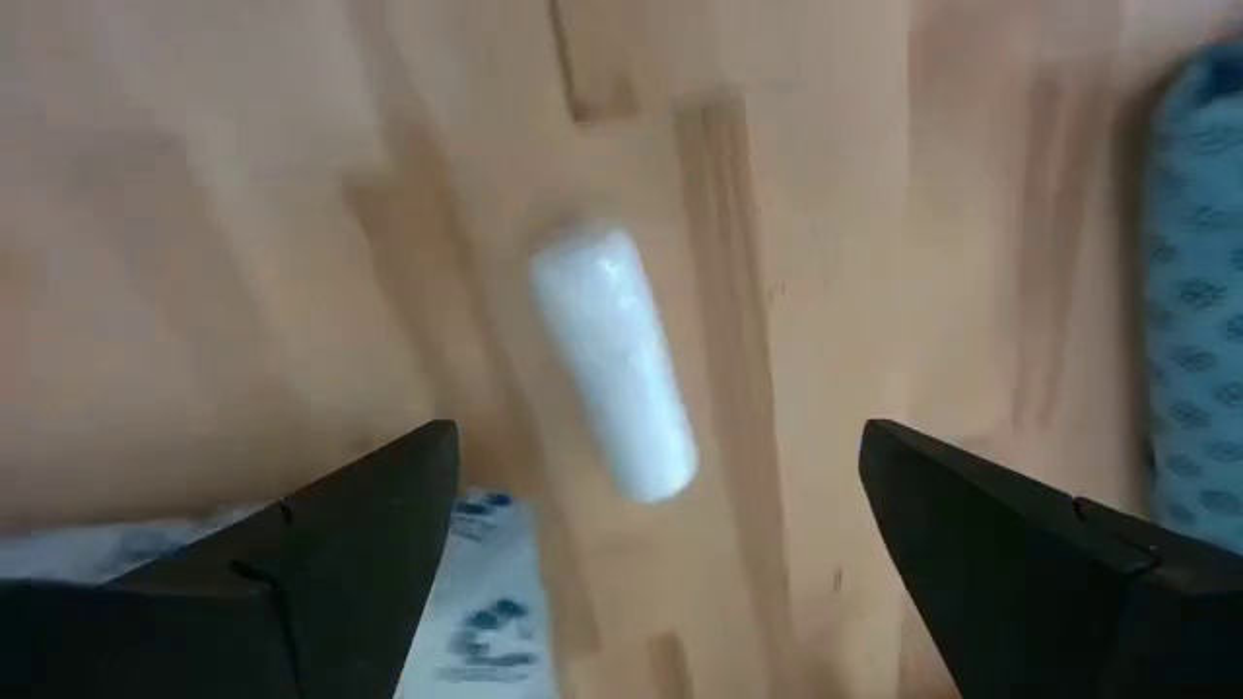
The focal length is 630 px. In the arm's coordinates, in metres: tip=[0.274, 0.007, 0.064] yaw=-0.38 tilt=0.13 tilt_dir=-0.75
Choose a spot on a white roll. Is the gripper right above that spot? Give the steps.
White roll: at (616, 391)
Where the gripper would land: (634, 339)
Error right in the picture ~ -0.005 m
Error up in the picture ~ -0.015 m
Picture right, in the arm's axes = (cos(yaw), sin(yaw)) = (cos(-0.38), sin(-0.38)) = (0.929, -0.371)
Picture up, in the arm's axes = (-sin(yaw), cos(yaw)) = (0.371, 0.929)
Move = error right * picture right + error up * picture up = -0.005 * (0.929, -0.371) + (-0.015) * (0.371, 0.929) = (-0.010, -0.012) m
Target = tip + move = (0.274, 0.007) + (-0.010, -0.012) = (0.264, -0.005) m
Distance to move = sqrt((-0.010)**2 + (-0.012)**2) = 0.016 m
Lined up (within 0.02 m)? 0.016 < 0.02, so yes
